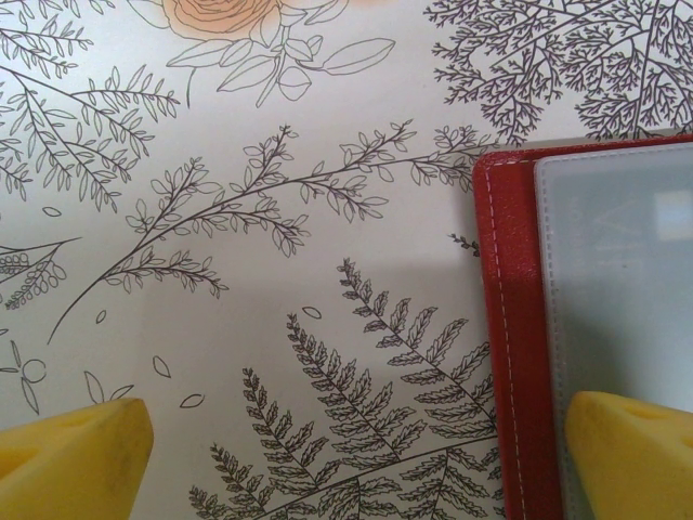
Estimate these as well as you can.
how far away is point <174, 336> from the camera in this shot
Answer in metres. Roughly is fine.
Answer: That's 0.11 m.
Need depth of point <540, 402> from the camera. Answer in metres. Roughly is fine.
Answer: 0.10 m.
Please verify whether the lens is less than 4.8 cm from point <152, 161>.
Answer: No.
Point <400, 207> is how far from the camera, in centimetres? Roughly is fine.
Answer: Approximately 11 cm.
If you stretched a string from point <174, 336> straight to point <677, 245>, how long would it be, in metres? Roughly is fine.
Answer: I'd say 0.12 m.
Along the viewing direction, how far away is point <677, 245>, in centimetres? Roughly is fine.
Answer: 10 cm from the camera.
